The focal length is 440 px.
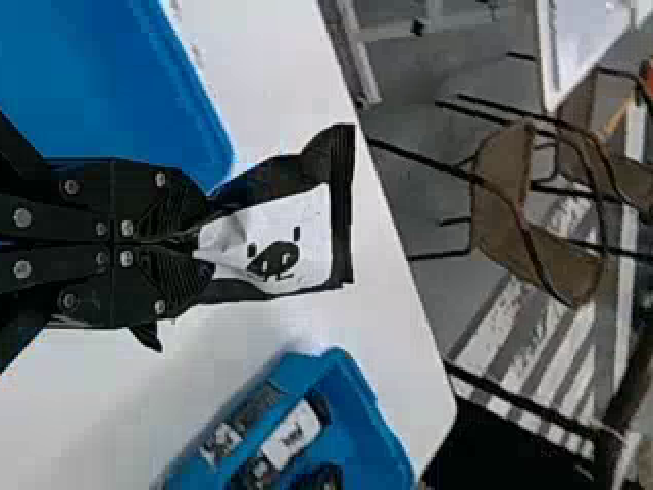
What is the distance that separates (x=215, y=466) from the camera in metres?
0.401

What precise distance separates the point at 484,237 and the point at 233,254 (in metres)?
1.478

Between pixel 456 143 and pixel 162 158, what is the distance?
1.846 meters

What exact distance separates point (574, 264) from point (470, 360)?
1.283 meters

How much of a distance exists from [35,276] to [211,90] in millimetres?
295

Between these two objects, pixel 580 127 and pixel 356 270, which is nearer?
pixel 356 270

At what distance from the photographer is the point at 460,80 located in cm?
192.2

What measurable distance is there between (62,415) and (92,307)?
28.0 centimetres

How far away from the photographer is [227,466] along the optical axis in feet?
1.276

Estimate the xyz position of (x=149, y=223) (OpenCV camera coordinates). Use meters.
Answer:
(-0.057, -0.007, 0.147)

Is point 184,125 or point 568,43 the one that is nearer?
point 184,125

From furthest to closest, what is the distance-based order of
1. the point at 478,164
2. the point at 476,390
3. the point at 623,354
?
the point at 623,354
the point at 476,390
the point at 478,164

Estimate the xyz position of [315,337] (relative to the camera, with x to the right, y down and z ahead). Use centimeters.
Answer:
(-1.2, 10.9, 52.2)

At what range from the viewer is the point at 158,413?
0.405 metres

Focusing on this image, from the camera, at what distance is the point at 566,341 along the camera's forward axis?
13.051ft

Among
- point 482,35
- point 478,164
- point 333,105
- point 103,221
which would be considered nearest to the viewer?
point 103,221

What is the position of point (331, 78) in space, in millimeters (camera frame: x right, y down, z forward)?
(6, -173, 457)

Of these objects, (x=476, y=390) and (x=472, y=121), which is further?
(x=476, y=390)

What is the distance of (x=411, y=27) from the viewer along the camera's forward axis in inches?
45.98

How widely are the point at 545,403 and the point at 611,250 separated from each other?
2500mm

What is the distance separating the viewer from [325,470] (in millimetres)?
499

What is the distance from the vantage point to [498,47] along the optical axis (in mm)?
2081

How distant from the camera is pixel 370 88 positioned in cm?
150.7
